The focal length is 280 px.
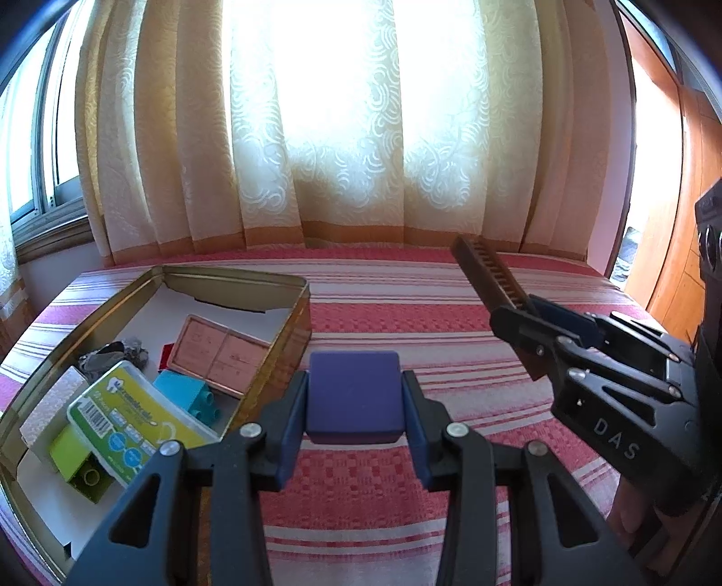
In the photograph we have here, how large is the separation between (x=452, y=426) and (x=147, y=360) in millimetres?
242

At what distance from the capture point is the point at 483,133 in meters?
0.333

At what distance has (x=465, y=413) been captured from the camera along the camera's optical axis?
18.3 cm

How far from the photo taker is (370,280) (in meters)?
0.353

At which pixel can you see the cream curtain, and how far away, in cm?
(315, 135), 35.5 cm

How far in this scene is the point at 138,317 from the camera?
0.229 meters

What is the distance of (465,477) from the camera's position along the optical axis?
0.184ft

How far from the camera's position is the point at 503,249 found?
0.478m

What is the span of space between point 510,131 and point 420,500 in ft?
1.736

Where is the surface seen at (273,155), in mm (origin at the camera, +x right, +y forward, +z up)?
(-108, 325, 209)

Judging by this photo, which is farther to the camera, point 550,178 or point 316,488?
point 550,178

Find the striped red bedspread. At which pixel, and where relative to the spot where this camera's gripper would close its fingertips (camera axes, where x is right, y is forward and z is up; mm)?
(451, 342), offset (96, 123, 2)

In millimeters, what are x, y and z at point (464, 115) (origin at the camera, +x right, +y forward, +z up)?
(168, 316, 292)

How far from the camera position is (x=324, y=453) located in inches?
6.12

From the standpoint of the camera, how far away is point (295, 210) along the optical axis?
39.0 cm

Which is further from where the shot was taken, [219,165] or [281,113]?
[219,165]

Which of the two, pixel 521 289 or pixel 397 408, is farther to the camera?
pixel 521 289

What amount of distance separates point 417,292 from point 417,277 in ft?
0.134

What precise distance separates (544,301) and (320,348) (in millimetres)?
181
